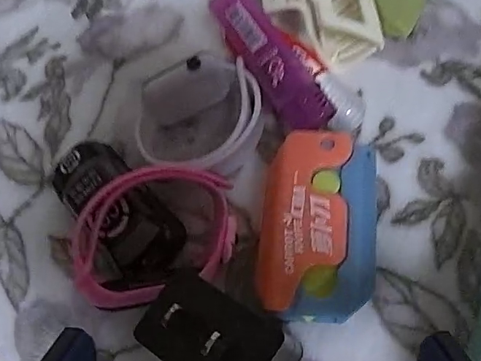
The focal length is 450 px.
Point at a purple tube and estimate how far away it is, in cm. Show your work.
Pixel: (274, 59)
Endpoints: (252, 73), (289, 47)
Size in the image = sqrt((289 - 252)^2 + (73 - 47)^2) = 45 px
Real size ≈ 1.9 cm
Depth = focal length * real size / size in the image = 450 * 1.9 / 45 = 19.0 cm
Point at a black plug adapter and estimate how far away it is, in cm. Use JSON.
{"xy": [220, 346], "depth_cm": 11.9}
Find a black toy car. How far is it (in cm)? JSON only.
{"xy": [117, 205], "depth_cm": 16.5}
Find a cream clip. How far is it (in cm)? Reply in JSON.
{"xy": [329, 12], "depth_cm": 17.8}
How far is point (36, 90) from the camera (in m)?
0.235
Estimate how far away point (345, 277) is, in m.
0.153
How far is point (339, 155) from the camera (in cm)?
16.7
